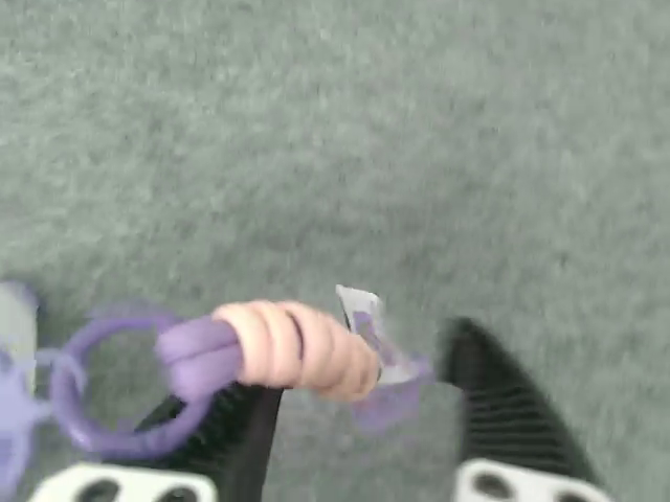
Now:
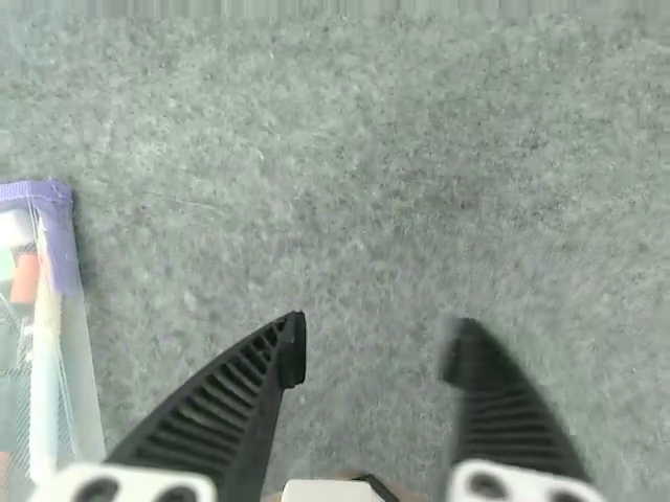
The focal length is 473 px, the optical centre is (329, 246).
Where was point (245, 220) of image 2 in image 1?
hidden
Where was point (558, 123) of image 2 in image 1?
hidden
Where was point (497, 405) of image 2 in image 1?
on the gripper
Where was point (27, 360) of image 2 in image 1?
out of view
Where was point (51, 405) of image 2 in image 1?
out of view
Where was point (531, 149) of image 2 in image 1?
hidden
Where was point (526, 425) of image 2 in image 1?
on the gripper
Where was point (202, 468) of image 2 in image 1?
on the gripper
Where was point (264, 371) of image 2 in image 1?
on the gripper
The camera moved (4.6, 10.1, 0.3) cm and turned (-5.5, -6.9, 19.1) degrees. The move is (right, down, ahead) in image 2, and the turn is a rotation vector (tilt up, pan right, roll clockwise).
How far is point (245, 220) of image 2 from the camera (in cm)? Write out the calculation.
In image 1: hidden, so can't triangulate
Estimated depth ≈ 26.1 cm
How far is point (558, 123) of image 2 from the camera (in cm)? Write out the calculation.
In image 1: hidden, so can't triangulate
Estimated depth ≈ 26.1 cm
